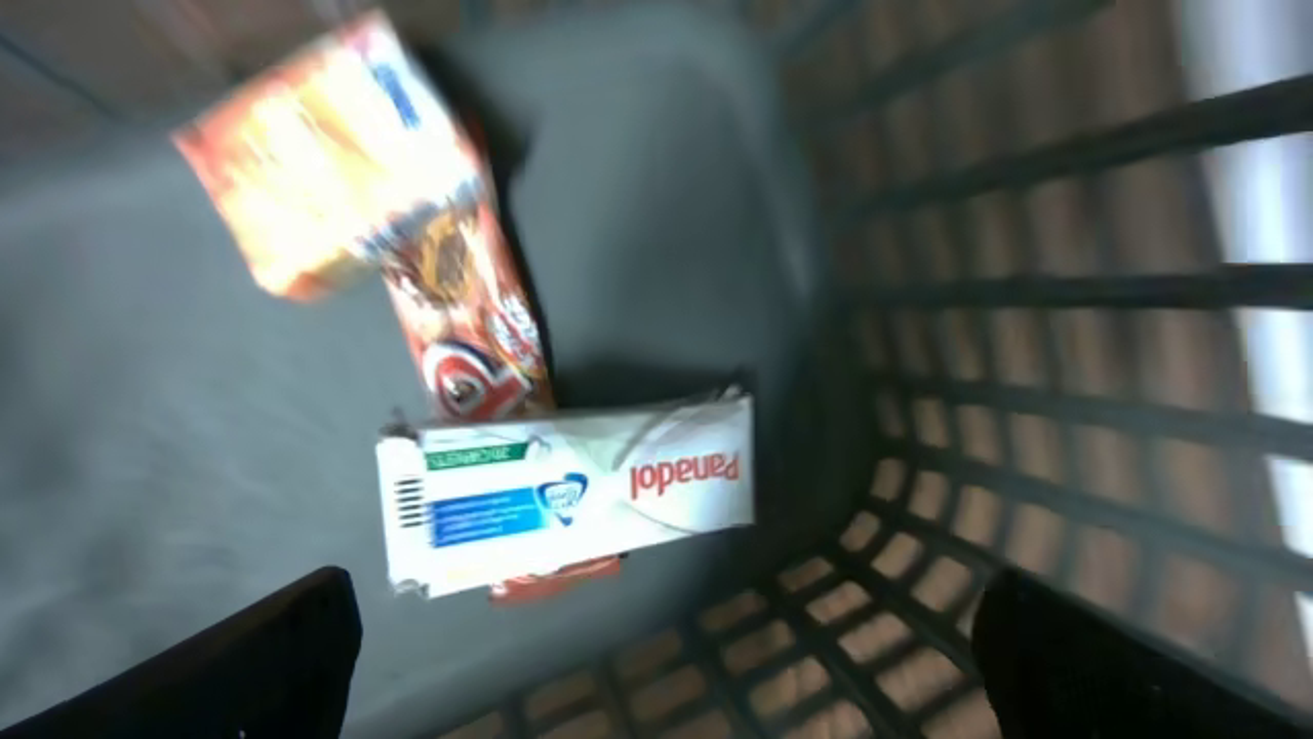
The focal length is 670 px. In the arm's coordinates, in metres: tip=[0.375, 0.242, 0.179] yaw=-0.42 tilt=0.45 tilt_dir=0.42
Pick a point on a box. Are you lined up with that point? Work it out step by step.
Box: at (522, 495)
Where the gripper would land: (540, 429)
Gap right in the picture ~ -0.007 m
Gap up in the picture ~ -0.019 m
Picture right, in the arm's axes = (cos(yaw), sin(yaw)) = (cos(-0.42), sin(-0.42)) = (0.913, -0.408)
Picture up, in the arm's axes = (-sin(yaw), cos(yaw)) = (0.408, 0.913)
Move = gap right * picture right + gap up * picture up = -0.007 * (0.913, -0.408) + (-0.019) * (0.408, 0.913) = (-0.014, -0.014) m
Target = tip + move = (0.375, 0.242) + (-0.014, -0.014) = (0.361, 0.228) m
Distance to move = sqrt((-0.014)**2 + (-0.014)**2) = 0.01980 m
Lined up (within 0.02 m)? 0.01980 < 0.02, so yes
